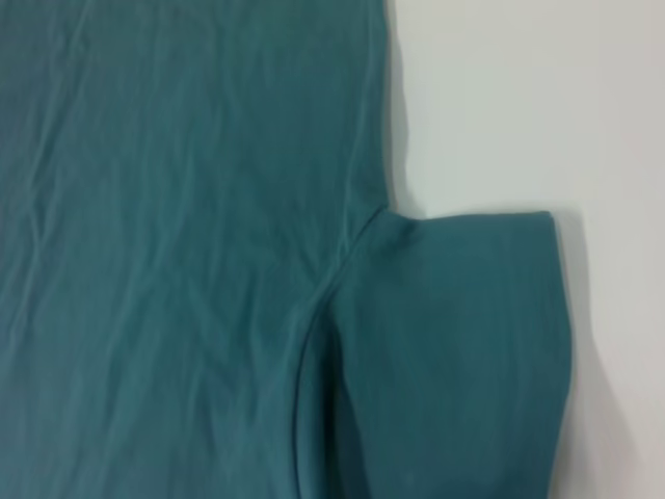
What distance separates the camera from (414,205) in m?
0.288

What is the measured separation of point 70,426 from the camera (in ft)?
1.108

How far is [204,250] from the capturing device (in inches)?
13.29

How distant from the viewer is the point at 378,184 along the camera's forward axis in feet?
0.986

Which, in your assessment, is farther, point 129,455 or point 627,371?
point 129,455

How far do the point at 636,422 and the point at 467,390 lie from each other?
6.0cm

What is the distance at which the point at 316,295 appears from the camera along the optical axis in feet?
0.959

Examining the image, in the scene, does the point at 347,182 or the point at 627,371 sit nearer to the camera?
the point at 627,371

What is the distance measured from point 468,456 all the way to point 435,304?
0.203 ft

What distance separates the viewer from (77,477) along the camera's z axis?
32.4 centimetres

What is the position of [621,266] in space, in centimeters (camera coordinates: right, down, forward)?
(10.6, 0.6, 23.7)

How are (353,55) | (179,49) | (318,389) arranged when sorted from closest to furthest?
(318,389), (353,55), (179,49)

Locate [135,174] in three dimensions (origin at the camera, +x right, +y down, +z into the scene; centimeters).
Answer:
(-12.3, -4.7, 38.4)

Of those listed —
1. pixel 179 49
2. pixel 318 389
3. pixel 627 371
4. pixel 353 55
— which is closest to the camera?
pixel 627 371

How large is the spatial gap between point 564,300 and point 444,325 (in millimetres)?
48

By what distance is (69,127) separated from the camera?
0.432 metres

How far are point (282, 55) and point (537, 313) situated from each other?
209 mm

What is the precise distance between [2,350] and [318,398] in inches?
8.82

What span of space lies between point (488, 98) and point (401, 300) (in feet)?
0.332

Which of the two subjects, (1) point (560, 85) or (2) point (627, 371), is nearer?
(2) point (627, 371)

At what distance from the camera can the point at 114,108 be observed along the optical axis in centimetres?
41.6

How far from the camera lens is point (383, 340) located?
0.886 feet

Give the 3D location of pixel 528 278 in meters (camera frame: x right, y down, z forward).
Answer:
(0.075, 0.010, 0.250)
